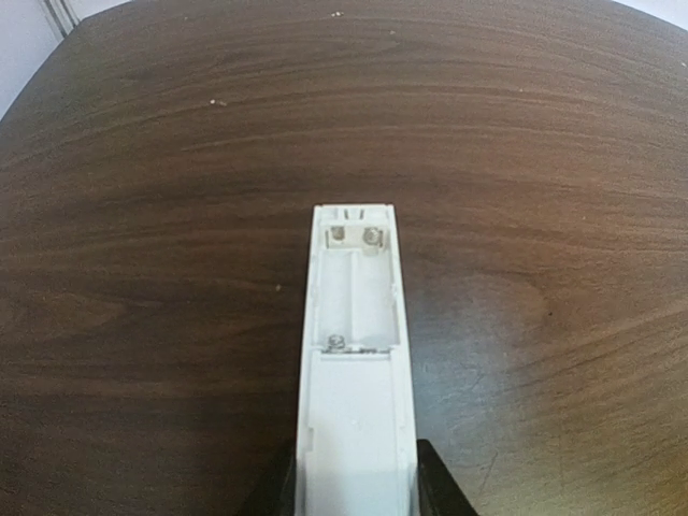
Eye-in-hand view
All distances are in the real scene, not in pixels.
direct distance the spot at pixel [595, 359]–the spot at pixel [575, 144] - 13 cm
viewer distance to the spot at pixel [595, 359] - 13 cm
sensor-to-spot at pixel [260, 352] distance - 13 cm
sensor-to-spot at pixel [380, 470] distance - 7 cm
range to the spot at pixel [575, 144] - 18 cm
